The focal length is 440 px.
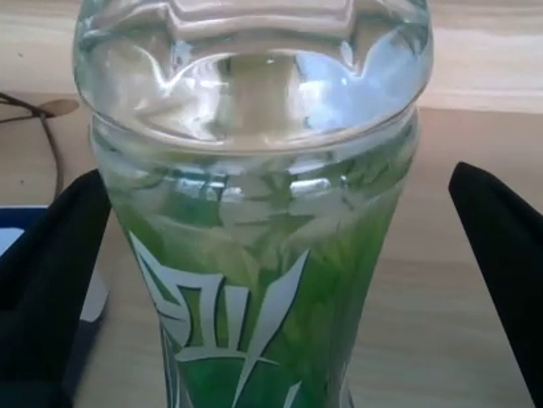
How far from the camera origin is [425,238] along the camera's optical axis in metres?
0.300

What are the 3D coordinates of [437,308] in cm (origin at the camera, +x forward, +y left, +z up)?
(25.3, -9.4, -5.9)

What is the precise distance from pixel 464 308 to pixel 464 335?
0.73 inches

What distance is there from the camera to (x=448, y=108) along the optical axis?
1.469 ft

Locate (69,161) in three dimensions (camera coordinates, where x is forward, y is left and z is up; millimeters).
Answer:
(384, 183, 39)

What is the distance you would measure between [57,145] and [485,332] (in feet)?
1.252

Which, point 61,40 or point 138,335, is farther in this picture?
point 61,40

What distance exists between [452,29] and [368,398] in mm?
340

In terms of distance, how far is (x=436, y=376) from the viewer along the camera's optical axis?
0.221 m

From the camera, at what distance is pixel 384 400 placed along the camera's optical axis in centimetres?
21.1

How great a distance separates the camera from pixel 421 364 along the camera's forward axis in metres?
0.226

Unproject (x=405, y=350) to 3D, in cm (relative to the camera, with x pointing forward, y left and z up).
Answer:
(23.3, -7.0, -7.6)

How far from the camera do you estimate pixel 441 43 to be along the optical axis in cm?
41.3

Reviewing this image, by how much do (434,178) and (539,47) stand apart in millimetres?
175

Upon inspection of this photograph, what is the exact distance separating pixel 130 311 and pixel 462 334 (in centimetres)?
18.4

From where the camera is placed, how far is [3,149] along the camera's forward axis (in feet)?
1.325

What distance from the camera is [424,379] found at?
0.720 feet

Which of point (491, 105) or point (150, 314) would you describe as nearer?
point (150, 314)

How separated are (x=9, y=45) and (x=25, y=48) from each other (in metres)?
0.019

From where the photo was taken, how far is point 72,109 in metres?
0.466
